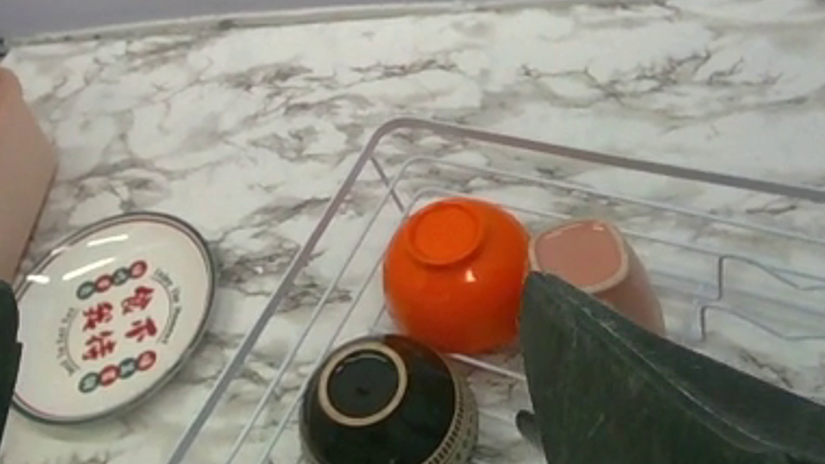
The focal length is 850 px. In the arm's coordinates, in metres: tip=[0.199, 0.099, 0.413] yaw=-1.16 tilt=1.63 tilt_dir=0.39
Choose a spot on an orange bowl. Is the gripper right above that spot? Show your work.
Orange bowl: at (455, 256)
Where the gripper would land: below the image
Error right in the image ≈ 0.004 m
Error up in the image ≈ 0.247 m
Image right, in the arm's axes = (cos(yaw), sin(yaw)) = (cos(-1.16), sin(-1.16)) = (0.399, -0.917)
Image up, in the arm's axes = (-sin(yaw), cos(yaw)) = (0.917, 0.399)
Move = error right × image right + error up × image up = 0.004 × (0.399, -0.917) + 0.247 × (0.917, 0.399) = (0.228, 0.095) m
Goal = tip + move = (0.199, 0.099) + (0.228, 0.095) = (0.427, 0.194) m
Distance to move = √(0.228² + 0.095²) = 0.247 m
Lined up (within 0.02 m)? 0.247 ≥ 0.02, so no
